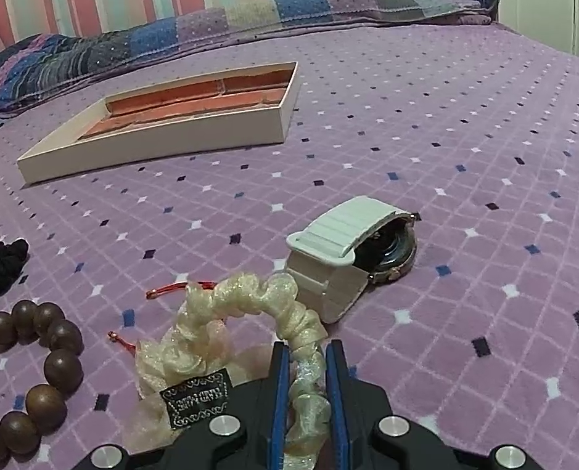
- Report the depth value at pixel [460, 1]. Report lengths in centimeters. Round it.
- 110 cm
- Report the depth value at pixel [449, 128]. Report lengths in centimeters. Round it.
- 33 cm
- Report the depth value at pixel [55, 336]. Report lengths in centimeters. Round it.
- 15 cm
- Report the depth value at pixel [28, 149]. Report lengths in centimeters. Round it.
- 58 cm
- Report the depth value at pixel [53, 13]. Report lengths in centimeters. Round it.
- 144 cm
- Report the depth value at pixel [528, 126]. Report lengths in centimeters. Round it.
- 32 cm
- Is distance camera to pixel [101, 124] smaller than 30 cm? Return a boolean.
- False
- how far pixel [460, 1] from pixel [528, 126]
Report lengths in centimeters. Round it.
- 115 cm
